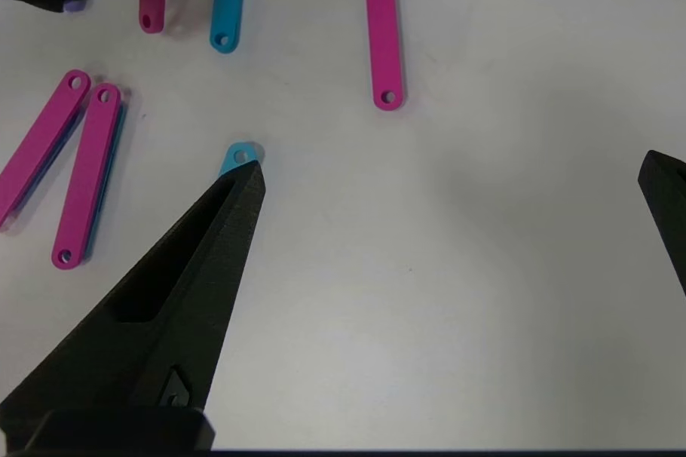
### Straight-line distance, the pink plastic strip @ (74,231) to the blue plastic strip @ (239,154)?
12.1 centimeters.

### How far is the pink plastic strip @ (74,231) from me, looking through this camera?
32.7 centimeters.

